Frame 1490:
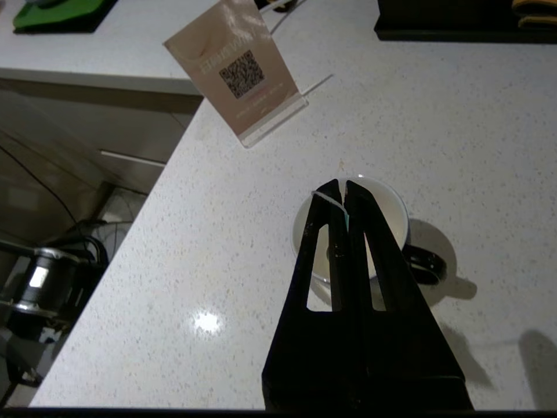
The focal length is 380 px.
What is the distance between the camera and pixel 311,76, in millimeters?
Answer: Approx. 502 mm.
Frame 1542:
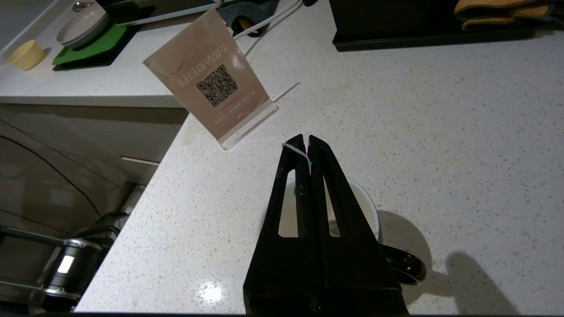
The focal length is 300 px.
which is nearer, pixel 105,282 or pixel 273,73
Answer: Pixel 105,282.
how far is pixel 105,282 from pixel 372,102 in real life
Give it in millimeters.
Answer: Approx. 415 mm.
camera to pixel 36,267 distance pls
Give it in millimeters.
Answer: Approx. 1231 mm.
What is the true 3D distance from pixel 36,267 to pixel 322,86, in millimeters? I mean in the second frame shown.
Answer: Approx. 1475 mm.
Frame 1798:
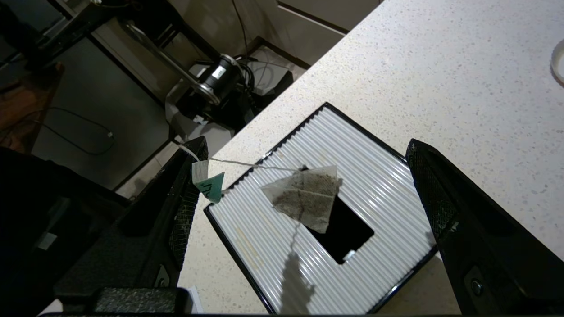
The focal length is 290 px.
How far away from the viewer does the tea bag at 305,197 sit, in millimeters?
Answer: Approx. 199 mm.
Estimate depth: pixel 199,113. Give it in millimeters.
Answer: Approx. 1404 mm.
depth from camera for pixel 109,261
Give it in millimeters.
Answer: Approx. 73 mm.
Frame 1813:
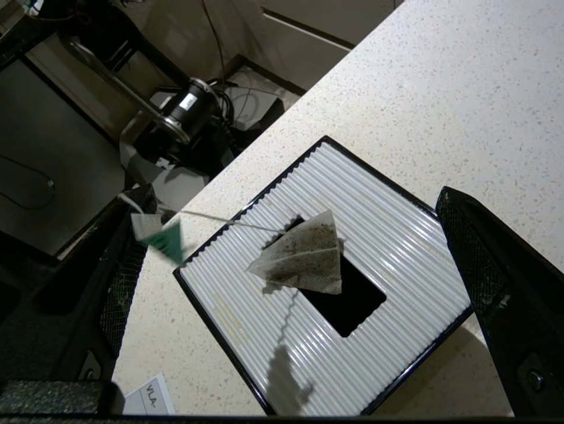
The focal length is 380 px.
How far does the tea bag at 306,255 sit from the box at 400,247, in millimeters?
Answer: Approx. 49 mm.
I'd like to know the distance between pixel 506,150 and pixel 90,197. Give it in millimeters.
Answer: Approx. 1697 mm.
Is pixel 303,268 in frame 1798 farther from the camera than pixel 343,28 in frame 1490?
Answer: No.
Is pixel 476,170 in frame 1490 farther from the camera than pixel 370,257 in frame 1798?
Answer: Yes.
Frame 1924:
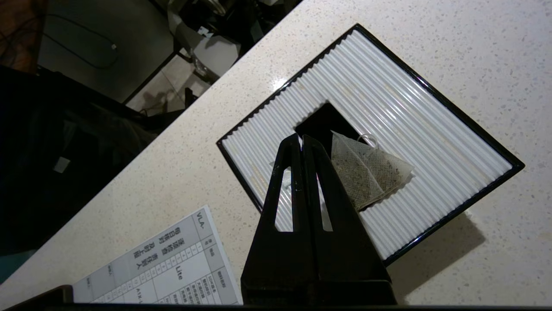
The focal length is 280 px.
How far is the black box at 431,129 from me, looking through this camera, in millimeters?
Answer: Approx. 164 mm.
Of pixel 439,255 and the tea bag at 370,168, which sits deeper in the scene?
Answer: Pixel 439,255.
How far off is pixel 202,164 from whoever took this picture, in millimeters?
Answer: Approx. 391 mm.
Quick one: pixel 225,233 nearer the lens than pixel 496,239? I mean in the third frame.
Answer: No.
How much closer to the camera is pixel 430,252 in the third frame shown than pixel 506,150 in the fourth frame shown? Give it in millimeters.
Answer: 205 mm.
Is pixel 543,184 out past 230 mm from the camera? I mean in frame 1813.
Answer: Yes.
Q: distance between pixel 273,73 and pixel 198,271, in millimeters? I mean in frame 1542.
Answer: Approx. 309 mm.
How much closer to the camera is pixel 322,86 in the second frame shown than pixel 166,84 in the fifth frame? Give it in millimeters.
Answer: 1206 mm.
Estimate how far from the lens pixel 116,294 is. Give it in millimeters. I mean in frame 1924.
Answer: Approx. 376 mm.
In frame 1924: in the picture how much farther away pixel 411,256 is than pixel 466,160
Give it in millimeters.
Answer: Approx. 128 mm.
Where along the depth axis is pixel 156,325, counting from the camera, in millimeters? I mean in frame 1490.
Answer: Approx. 423 mm.
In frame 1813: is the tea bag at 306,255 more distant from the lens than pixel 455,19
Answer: No.
